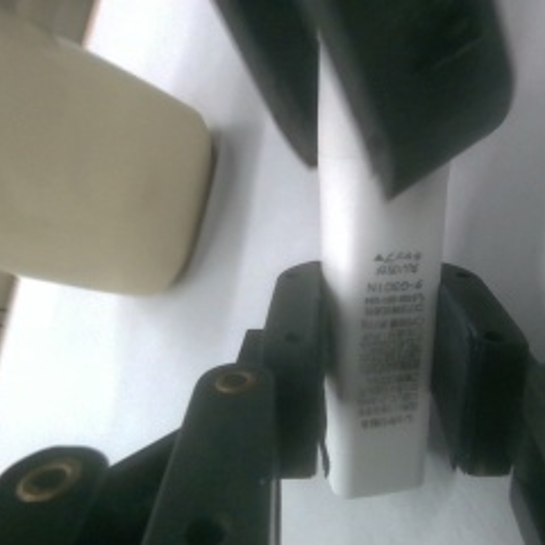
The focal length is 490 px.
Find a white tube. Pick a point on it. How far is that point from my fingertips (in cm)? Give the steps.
Where the fingertips would meet: pixel (369, 305), depth ≈ 11.4 cm
White tube: pixel (382, 235), depth ≈ 8.5 cm
Forward = object depth − fingertip depth = 8.5 − 11.4 = -2.9 cm
Right of the fingertips ≈ 0.0 cm
Down from the fingertips ≈ -1.4 cm
Straight-line distance = √(forward² + right² + down²) = √((-2.9)² + 0.0² + (-1.4)²) = 3.2 cm
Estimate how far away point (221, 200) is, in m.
0.20
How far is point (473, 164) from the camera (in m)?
0.12
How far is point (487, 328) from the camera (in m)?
0.08
